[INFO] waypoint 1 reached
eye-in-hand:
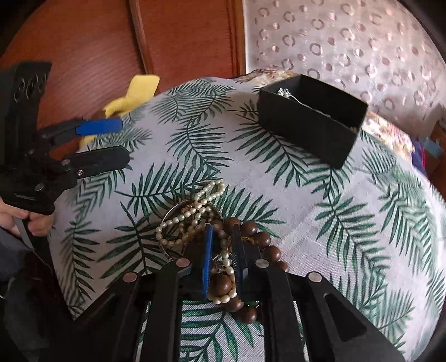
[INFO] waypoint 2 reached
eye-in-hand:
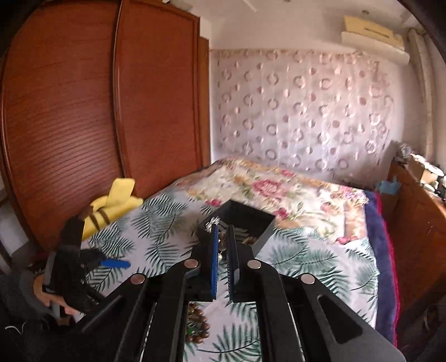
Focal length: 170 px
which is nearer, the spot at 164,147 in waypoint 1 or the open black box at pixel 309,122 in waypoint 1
the open black box at pixel 309,122 in waypoint 1
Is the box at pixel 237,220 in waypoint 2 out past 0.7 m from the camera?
no
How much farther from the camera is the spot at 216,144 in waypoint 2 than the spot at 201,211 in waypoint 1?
2.338 m
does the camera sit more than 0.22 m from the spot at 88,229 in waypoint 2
yes
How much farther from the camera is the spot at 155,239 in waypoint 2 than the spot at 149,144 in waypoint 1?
0.158 m
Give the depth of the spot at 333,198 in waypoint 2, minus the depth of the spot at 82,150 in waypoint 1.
0.786 m
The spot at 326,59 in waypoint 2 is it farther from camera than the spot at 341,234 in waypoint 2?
yes
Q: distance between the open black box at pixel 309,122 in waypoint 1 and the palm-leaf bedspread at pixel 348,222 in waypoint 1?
0.112 m
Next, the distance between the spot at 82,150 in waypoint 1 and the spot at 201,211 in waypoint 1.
0.293 m
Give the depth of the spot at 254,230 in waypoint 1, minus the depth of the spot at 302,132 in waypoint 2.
-1.668 m
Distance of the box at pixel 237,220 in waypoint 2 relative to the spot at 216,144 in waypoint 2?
2.181 m
